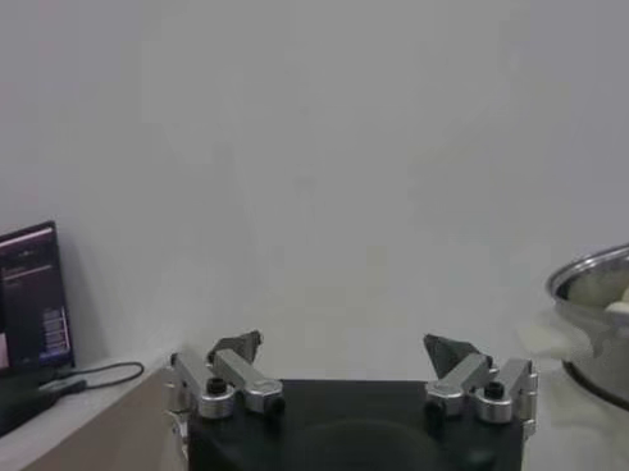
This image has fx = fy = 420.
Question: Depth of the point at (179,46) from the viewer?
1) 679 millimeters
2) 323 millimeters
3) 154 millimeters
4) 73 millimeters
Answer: 1) 679 millimeters

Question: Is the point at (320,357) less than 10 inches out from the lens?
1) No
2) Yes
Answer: 1) No

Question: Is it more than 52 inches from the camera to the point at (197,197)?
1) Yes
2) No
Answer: 2) No

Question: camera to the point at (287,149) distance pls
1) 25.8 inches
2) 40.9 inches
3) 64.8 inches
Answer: 1) 25.8 inches

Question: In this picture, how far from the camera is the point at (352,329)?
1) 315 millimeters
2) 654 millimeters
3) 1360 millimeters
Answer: 2) 654 millimeters

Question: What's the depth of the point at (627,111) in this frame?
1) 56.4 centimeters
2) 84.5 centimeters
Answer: 1) 56.4 centimeters

